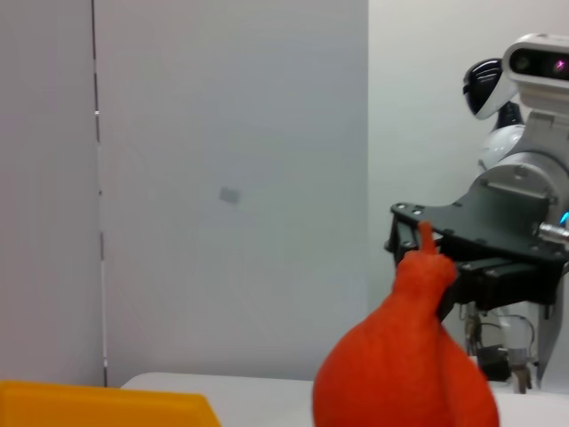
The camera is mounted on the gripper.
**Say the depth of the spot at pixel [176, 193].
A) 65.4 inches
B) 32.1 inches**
B)

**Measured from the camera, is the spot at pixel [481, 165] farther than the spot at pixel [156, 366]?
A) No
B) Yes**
B)

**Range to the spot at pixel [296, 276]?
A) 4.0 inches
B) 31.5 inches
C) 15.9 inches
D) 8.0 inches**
B)

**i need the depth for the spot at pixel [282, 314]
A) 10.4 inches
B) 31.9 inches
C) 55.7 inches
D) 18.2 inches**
B)

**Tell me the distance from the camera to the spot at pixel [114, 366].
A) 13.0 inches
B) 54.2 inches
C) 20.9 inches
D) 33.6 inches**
D)

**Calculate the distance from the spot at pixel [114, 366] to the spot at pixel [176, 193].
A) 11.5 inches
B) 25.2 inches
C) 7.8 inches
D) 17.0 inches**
A)

